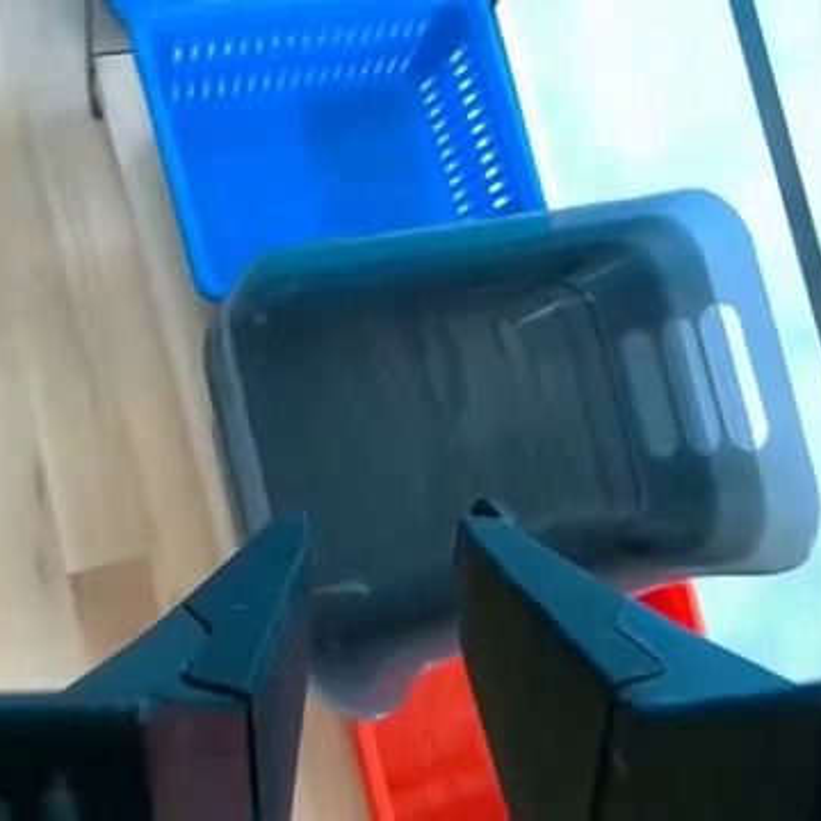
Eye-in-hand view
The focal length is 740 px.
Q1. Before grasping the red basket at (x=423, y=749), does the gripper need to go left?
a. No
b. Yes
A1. a

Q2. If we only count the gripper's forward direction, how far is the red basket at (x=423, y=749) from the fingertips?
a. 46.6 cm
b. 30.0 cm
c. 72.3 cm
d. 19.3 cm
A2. d

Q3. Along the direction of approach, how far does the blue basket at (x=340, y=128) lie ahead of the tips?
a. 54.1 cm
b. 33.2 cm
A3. b

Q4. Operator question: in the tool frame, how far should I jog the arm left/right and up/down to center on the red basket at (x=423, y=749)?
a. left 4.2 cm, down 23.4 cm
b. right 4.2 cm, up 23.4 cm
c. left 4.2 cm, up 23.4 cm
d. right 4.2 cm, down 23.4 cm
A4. d

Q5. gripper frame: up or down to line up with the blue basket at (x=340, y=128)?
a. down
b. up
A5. b

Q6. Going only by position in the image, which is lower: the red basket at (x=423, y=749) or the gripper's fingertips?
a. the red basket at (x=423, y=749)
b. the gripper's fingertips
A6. a

